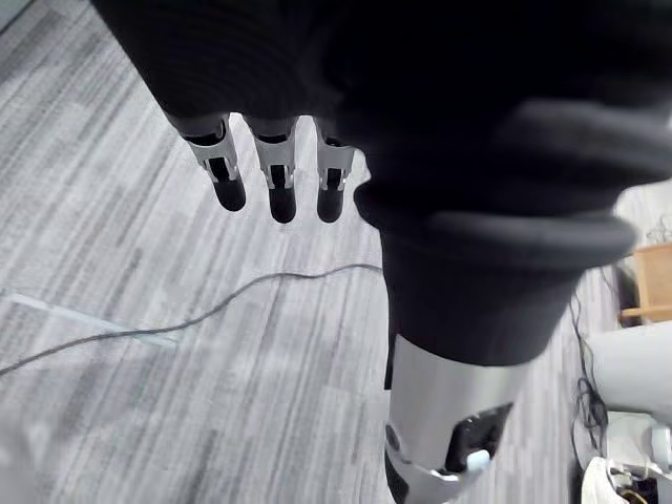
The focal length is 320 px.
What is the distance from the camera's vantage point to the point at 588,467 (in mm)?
1148

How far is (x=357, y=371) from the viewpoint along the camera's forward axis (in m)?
0.731

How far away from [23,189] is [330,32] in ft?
2.204

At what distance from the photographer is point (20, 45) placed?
52.5 cm

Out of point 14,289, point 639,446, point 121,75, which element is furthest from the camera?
point 639,446

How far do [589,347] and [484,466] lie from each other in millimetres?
1710

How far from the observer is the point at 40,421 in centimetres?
44.1

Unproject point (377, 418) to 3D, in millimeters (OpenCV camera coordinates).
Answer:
(79, 360, 730)

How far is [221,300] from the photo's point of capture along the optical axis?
1.992 ft

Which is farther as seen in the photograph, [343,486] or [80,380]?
[343,486]

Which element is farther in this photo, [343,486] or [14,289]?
[343,486]

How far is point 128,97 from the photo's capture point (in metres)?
0.597

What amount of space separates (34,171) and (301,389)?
597mm

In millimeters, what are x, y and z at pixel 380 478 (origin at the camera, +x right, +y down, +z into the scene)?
(83, 479, 702)

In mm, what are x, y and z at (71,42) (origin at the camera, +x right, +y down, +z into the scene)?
(-498, -405, 568)

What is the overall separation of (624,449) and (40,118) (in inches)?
79.77

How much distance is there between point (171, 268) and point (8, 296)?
0.708ft

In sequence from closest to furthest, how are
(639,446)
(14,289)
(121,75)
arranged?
(14,289), (121,75), (639,446)

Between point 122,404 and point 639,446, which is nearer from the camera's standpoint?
point 122,404

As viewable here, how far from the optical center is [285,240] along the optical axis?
0.708 m

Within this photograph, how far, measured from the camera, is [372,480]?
689 millimetres

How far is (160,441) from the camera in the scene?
1.672ft

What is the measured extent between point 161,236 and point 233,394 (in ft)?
1.043
